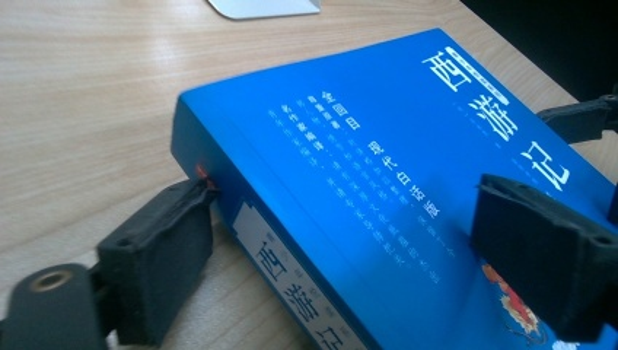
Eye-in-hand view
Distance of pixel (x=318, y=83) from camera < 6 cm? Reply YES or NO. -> NO
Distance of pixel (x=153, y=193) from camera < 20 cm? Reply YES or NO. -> YES
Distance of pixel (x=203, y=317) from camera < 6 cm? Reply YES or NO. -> NO
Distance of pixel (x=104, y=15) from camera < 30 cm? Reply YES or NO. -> YES
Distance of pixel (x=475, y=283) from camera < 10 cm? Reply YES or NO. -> YES
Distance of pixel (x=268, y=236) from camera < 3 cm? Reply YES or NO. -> NO
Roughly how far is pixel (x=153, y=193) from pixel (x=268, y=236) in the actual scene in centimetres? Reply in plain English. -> approx 5.6 cm
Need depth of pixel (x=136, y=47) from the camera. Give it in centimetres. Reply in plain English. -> Estimated at 14.8 cm.
